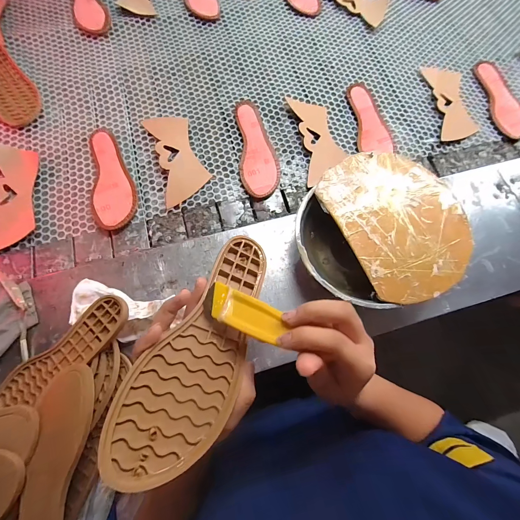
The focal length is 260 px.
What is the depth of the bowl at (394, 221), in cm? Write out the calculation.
Edges: (295, 232), (472, 232)
Actual size parallel to the image plane ≈ 28.4 cm
Apparent size = 472 − 295 = 177 px
Depth = focal length × actual size / apparent size = 260 × 28.4 / 177 = 41.7 cm
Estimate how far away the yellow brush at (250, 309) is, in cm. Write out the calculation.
Edges: (206, 294), (286, 332)
Actual size parallel to the image plane ≈ 8.0 cm
Apparent size = √((286 − 206)² + (332 − 294)²) = 89 px
Depth = focal length × actual size / apparent size = 260 × 8.0 / 89 = 23.4 cm
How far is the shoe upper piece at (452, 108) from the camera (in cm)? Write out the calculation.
Edges: (437, 68), (459, 140)
Actual size parallel to the image plane ≈ 16.9 cm
Apparent size = √((459 − 437)² + (140 − 68)²) = 75 px
Depth = focal length × actual size / apparent size = 260 × 16.9 / 75 = 58.6 cm
